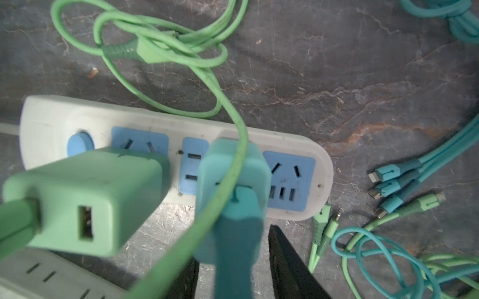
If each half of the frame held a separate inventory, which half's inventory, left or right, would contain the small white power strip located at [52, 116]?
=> left
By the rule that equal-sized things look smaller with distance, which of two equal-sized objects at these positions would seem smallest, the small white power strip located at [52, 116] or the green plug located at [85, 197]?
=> the small white power strip
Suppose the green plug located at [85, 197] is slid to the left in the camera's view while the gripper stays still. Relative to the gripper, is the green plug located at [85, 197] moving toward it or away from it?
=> away from it
